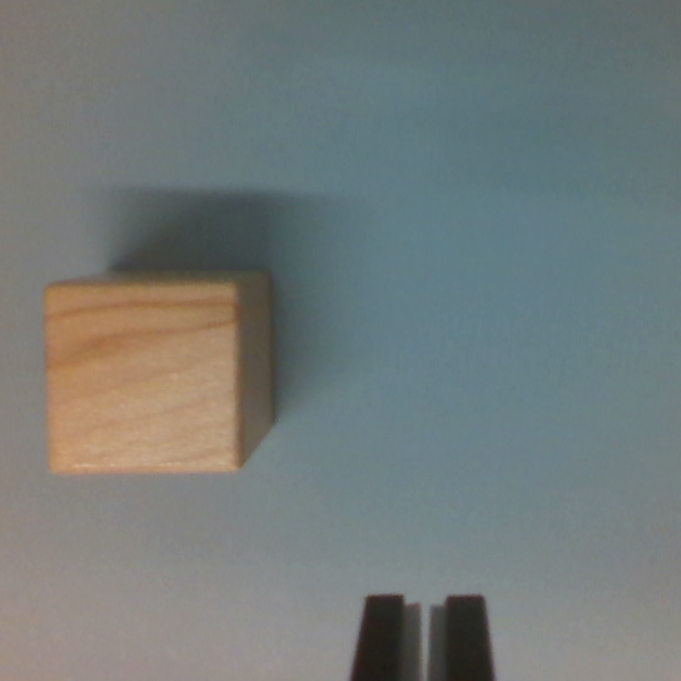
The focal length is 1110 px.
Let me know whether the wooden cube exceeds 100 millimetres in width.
Nope.
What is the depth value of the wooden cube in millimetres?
~255 millimetres.
